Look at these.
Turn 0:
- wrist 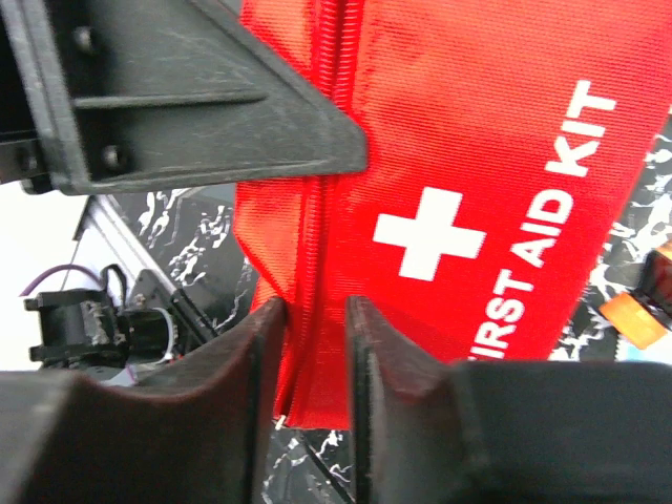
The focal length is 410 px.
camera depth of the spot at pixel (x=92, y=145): 11 cm.
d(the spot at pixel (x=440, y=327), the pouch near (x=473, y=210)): 4 cm.
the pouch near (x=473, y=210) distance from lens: 13 cm.
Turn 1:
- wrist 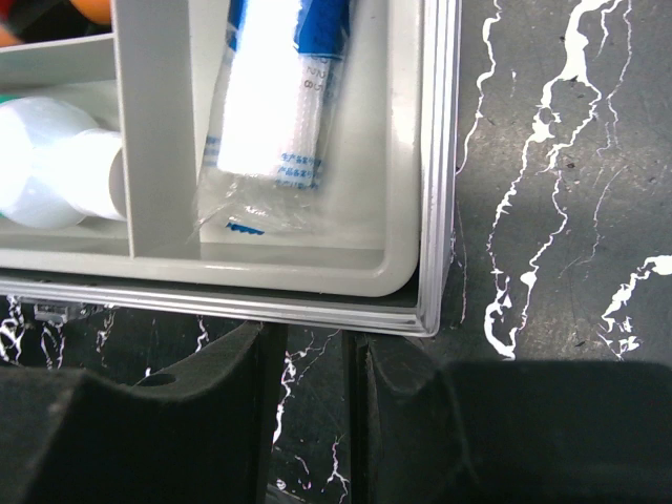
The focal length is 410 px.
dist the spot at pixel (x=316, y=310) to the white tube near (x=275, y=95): 8 cm.
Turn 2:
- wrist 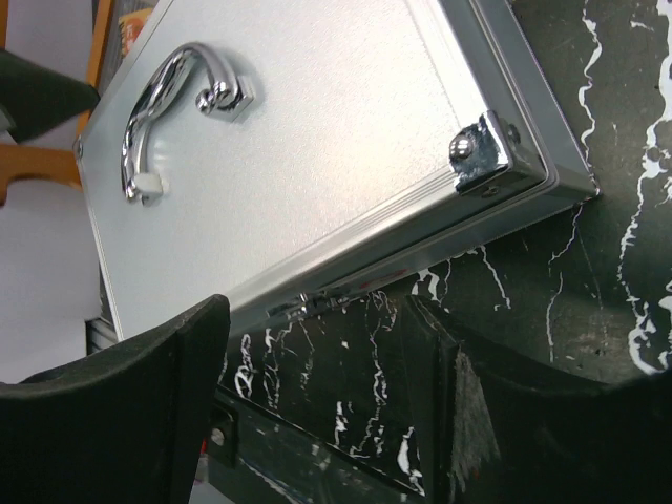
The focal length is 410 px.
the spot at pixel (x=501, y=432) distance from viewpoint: 6 cm.
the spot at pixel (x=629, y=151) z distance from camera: 21 cm.
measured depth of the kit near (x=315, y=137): 13 cm.
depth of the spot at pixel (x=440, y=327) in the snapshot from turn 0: 15 cm.
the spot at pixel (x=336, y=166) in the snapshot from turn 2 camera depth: 13 cm.
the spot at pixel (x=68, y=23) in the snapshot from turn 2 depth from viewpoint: 55 cm.
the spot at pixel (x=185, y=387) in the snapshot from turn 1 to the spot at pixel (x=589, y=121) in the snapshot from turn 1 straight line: 20 cm.
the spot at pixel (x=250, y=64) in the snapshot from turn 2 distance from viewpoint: 15 cm.
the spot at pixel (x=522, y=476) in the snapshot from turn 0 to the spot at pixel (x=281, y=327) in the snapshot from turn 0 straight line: 11 cm.
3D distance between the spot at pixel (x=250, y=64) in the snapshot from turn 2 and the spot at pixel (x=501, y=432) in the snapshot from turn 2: 14 cm.
